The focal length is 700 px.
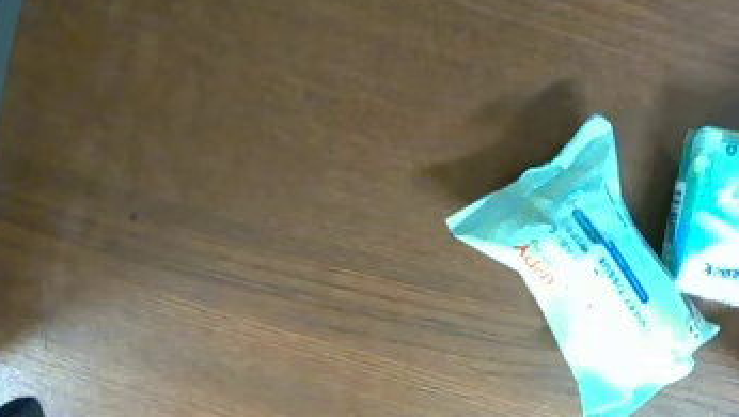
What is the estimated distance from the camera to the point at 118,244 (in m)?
0.359

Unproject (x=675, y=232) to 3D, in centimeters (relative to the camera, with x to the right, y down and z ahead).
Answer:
(14.1, 1.1, 31.3)

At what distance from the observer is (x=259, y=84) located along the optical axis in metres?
0.343

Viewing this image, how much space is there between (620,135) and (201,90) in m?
0.207

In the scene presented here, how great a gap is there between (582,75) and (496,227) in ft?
0.286

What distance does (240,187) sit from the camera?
0.350 metres

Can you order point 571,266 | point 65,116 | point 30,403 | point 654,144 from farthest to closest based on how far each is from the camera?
point 65,116 → point 654,144 → point 571,266 → point 30,403

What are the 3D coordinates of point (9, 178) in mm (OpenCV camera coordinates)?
(-183, -15, 360)

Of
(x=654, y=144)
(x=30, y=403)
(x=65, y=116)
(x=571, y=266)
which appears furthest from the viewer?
(x=65, y=116)

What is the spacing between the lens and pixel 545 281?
0.308 meters

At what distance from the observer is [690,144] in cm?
31.3

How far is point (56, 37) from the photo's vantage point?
1.142ft

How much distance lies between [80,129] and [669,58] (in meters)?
0.293

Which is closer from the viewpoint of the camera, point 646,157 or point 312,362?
point 646,157

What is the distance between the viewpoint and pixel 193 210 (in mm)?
354

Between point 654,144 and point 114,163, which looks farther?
point 114,163

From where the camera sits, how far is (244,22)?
13.37 inches

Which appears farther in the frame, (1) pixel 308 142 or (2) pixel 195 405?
(2) pixel 195 405

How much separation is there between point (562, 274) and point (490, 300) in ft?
0.177

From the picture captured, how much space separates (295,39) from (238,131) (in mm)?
54

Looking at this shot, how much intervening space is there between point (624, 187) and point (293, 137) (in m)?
0.165

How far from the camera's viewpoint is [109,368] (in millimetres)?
369

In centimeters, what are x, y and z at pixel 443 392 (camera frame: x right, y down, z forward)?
(3.8, 9.4, 35.6)
